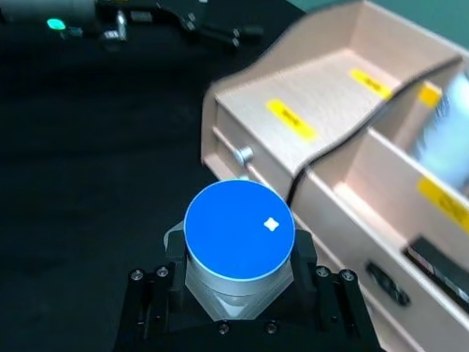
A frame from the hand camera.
Operator: What's the minimum gripper opening that fits around the bright blue lid? Give it in cm. No need to be exact. Return JSON.
Robot: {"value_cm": 5}
